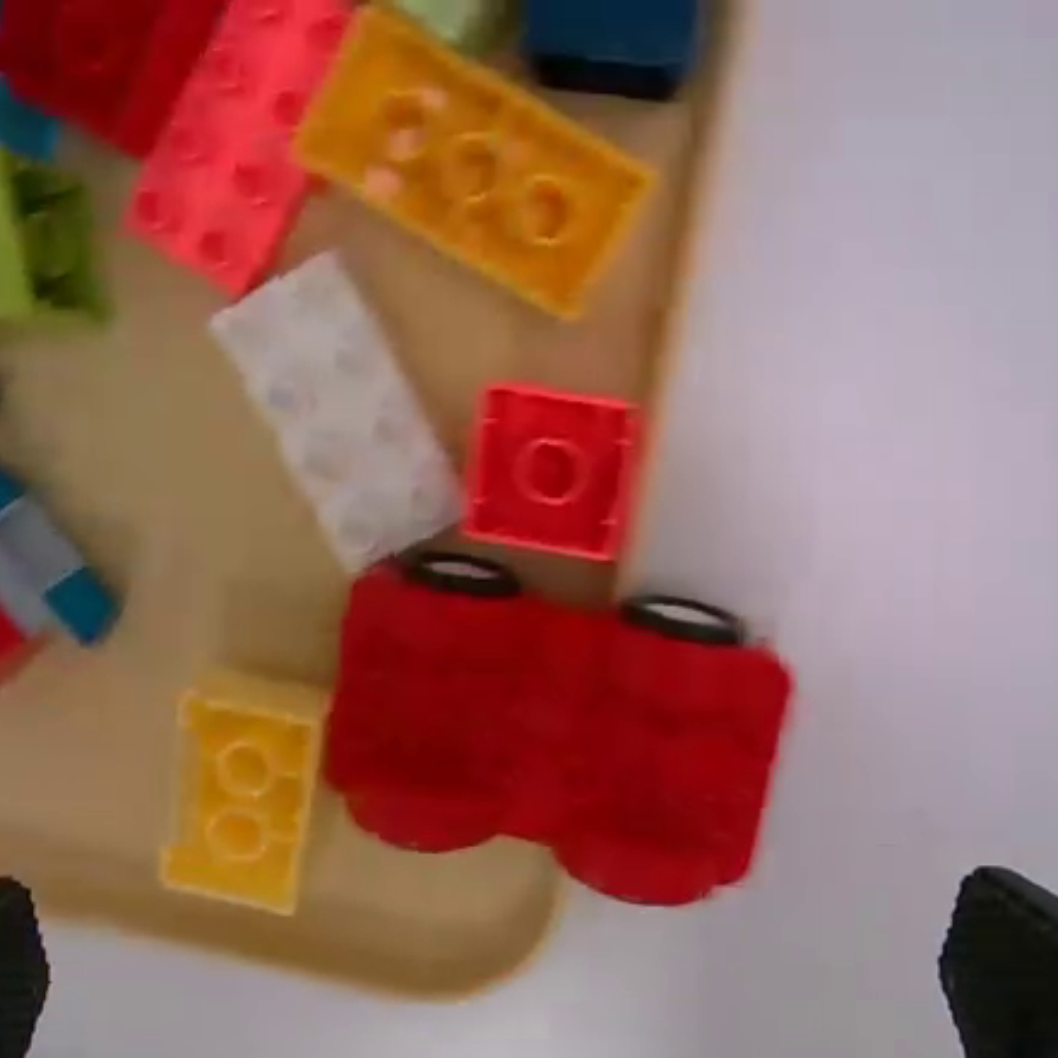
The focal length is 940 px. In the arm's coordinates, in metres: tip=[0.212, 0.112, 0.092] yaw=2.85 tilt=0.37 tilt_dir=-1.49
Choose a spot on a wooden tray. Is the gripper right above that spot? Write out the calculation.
Wooden tray: pixel (138, 924)
Where the gripper would land: (564, 700)
Error right in the picture ≈ -0.109 m
Error up in the picture ≈ -0.067 m
Picture right, in the arm's axes = (cos(yaw), sin(yaw)) = (cos(2.85), sin(2.85)) = (-0.958, 0.287)
Picture up, in the arm's axes = (-sin(yaw), cos(yaw)) = (-0.287, -0.958)
Move = error right * picture right + error up * picture up = -0.109 * (-0.958, 0.287) + (-0.067) * (-0.287, -0.958) = (0.124, 0.033) m
New position = tip + move = (0.212, 0.112) + (0.124, 0.033) = (0.336, 0.145) m
Distance to move = sqrt(0.124^2 + 0.033^2) = 0.128 m
Lined up (within 0.02 m)? 0.128 >= 0.02, so no
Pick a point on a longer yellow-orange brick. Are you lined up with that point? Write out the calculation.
Longer yellow-orange brick: pixel (472, 164)
Where the gripper would land: (564, 700)
Error right in the picture ≈ -0.017 m
Error up in the picture ≈ 0.106 m
Picture right, in the arm's axes = (cos(yaw), sin(yaw)) = (cos(2.85), sin(2.85)) = (-0.958, 0.287)
Picture up, in the arm's axes = (-sin(yaw), cos(yaw)) = (-0.287, -0.958)
Move = error right * picture right + error up * picture up = -0.017 * (-0.958, 0.287) + 0.106 * (-0.287, -0.958) = (-0.014, -0.106) m
New position = tip + move = (0.212, 0.112) + (-0.014, -0.106) = (0.198, 0.006) m
Distance to move = sqrt((-0.014)^2 + (-0.106)^2) = 0.107 m
Lined up (within 0.02 m)? 0.107 >= 0.02, so no
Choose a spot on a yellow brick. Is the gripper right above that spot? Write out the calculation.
Yellow brick: pixel (244, 806)
Where the gripper would land: (564, 700)
Error right in the picture ≈ -0.072 m
Error up in the picture ≈ -0.028 m
Picture right, in the arm's axes = (cos(yaw), sin(yaw)) = (cos(2.85), sin(2.85)) = (-0.958, 0.287)
Picture up, in the arm's axes = (-sin(yaw), cos(yaw)) = (-0.287, -0.958)
Move = error right * picture right + error up * picture up = -0.072 * (-0.958, 0.287) + (-0.028) * (-0.287, -0.958) = (0.077, 0.006) m
New position = tip + move = (0.212, 0.112) + (0.077, 0.006) = (0.289, 0.118) m
Distance to move = sqrt(0.077^2 + 0.006^2) = 0.077 m
Lined up (within 0.02 m)? 0.077 >= 0.02, so no
